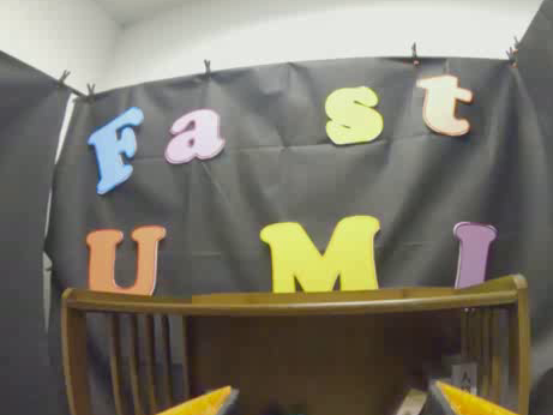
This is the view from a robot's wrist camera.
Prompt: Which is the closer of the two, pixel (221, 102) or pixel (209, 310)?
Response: pixel (209, 310)

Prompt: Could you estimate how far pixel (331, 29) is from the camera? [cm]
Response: 171.2 centimetres

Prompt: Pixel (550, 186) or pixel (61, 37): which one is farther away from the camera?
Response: pixel (61, 37)

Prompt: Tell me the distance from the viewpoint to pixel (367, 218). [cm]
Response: 107.1 centimetres

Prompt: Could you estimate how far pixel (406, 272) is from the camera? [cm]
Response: 100.6 centimetres

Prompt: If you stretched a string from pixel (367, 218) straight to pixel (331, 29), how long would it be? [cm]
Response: 123.4 centimetres

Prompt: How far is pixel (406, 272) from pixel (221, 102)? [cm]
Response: 92.0 centimetres

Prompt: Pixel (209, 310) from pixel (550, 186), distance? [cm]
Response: 106.5 centimetres

